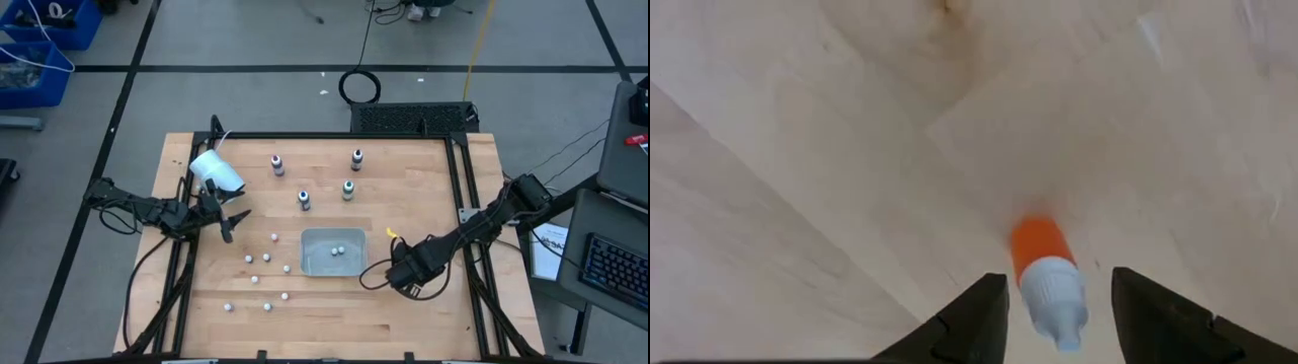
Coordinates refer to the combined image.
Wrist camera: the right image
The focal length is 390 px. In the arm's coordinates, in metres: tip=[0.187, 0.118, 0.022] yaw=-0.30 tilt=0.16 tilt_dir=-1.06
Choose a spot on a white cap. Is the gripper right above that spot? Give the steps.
White cap: pixel (1054, 293)
Spot straight below the gripper: (1061, 280)
Offset right in the image: about -0.003 m
Offset up in the image: about 0.003 m
Image right, in the arm's axes = (cos(yaw), sin(yaw)) = (cos(-0.30), sin(-0.30)) = (0.955, -0.296)
Image up, in the arm's axes = (-sin(yaw), cos(yaw)) = (0.296, 0.955)
Move = offset right * image right + offset up * image up = -0.003 * (0.955, -0.296) + 0.003 * (0.296, 0.955) = (-0.002, 0.004) m
New position = tip + move = (0.187, 0.118) + (-0.002, 0.004) = (0.185, 0.122) m
Distance to move = sqrt((-0.002)^2 + 0.004^2) = 0.004 m
Lined up (within 0.02 m)? 0.004 < 0.02, so yes
